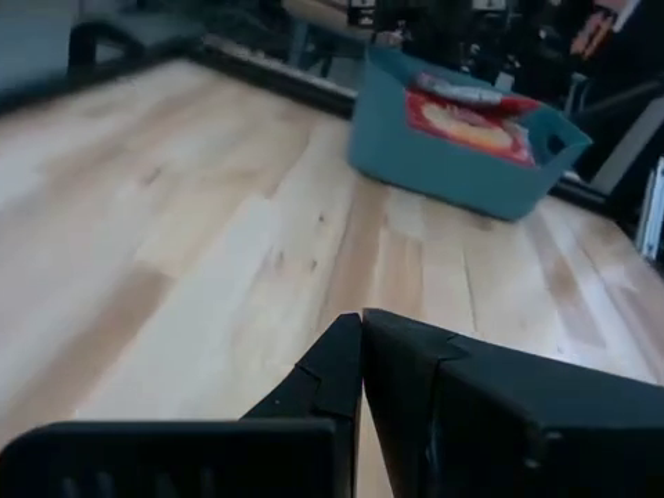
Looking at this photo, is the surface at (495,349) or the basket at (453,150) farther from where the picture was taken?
The farther one is the basket at (453,150).
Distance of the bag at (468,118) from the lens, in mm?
Roughly 544 millimetres from the viewpoint.
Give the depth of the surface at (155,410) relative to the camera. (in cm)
It's about 21.9 centimetres away.
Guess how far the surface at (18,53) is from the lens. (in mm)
The surface at (18,53) sits about 1827 millimetres away.
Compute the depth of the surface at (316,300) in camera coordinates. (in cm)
About 32.7 centimetres from the camera.
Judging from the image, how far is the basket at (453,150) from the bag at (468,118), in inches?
It's about 2.7 inches.
